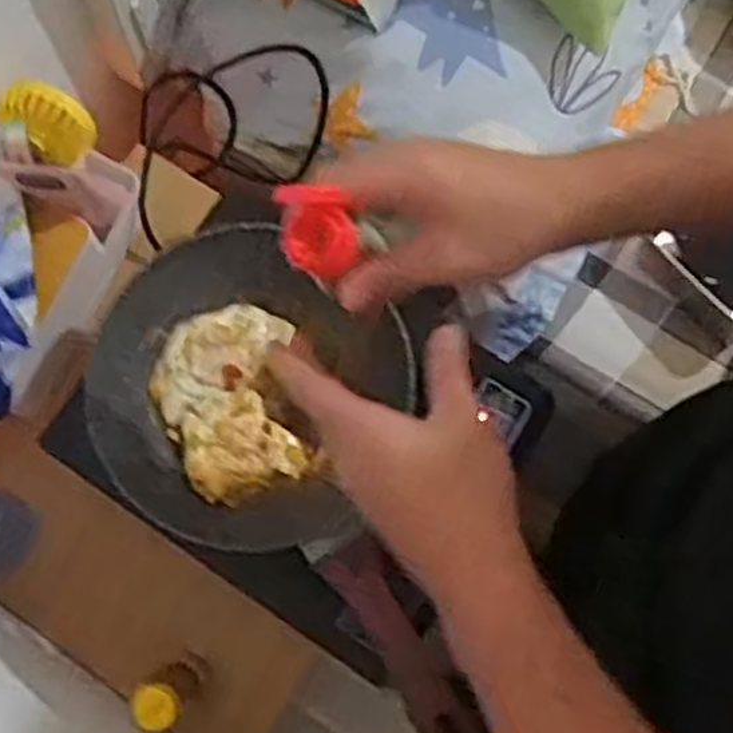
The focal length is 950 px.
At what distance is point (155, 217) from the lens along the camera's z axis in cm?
88.2

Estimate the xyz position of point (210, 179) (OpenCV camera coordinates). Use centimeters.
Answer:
(-15.1, -18.1, 90.0)

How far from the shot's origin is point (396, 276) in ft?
1.586

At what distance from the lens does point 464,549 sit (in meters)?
0.456

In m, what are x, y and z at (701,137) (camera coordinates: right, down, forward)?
(0.162, -0.112, 0.456)

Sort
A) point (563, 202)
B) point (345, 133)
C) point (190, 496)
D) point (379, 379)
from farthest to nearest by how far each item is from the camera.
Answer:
point (379, 379), point (345, 133), point (190, 496), point (563, 202)

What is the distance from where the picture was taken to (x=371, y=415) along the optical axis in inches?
19.24

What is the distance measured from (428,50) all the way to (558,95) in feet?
0.403

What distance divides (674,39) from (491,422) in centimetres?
45.9

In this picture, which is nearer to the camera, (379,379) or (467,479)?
(467,479)

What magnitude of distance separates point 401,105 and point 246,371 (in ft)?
0.883

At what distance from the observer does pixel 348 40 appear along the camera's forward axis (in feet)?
2.663

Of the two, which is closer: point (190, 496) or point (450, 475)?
point (450, 475)

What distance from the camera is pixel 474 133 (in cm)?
82.2

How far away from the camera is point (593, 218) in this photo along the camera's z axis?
0.469 m

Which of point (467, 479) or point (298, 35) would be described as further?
point (298, 35)

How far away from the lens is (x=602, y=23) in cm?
75.4

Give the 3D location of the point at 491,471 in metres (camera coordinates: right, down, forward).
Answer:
(0.060, 0.049, 0.471)

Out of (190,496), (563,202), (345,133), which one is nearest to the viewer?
(563,202)

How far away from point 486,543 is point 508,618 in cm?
3.4

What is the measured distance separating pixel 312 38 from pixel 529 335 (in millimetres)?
336

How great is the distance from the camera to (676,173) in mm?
449

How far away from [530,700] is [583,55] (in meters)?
0.552
